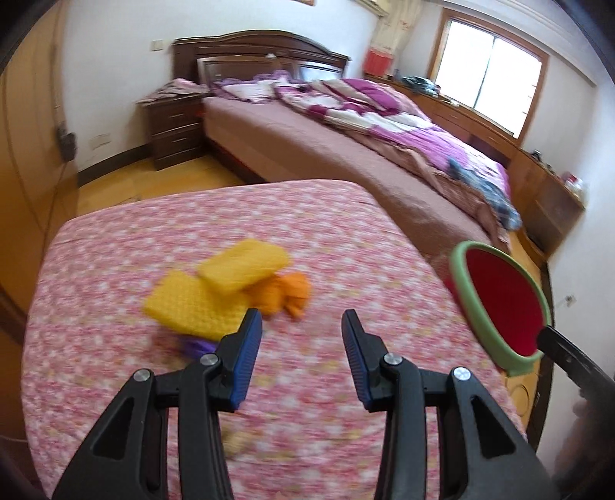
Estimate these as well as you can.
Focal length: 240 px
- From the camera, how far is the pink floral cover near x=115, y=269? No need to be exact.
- I'd estimate 0.2m.
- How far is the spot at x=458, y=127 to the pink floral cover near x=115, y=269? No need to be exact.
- Around 3.2m, point to point.
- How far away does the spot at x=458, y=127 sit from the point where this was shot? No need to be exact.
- Maybe 2.1m.
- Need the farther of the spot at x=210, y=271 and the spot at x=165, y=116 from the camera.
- That would be the spot at x=165, y=116.
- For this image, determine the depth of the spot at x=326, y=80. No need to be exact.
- It's roughly 1.5m from the lens.
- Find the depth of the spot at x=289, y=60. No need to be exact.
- Looks like 1.7m.
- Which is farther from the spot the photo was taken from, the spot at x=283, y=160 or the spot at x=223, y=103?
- The spot at x=223, y=103 is deeper.
